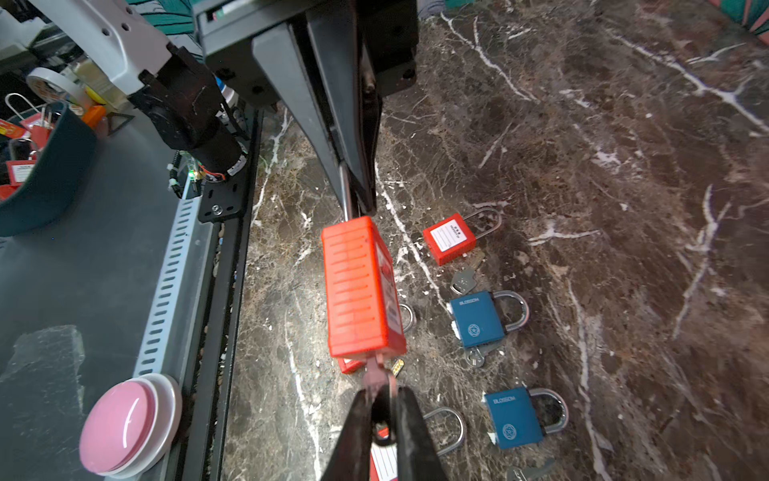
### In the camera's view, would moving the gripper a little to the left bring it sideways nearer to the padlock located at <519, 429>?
no

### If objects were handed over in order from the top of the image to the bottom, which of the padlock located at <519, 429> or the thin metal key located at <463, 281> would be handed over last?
the padlock

